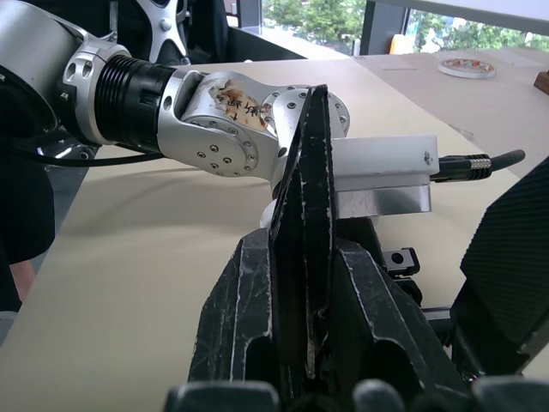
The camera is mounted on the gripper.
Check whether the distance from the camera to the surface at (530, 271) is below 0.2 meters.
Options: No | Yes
Yes
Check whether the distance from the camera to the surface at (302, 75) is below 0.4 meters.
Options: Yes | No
No
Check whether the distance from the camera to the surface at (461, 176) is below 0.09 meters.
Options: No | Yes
No
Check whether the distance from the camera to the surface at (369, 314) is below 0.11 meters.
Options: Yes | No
Yes
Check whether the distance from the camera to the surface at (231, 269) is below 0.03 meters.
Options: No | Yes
No
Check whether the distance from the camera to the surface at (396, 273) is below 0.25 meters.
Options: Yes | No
Yes
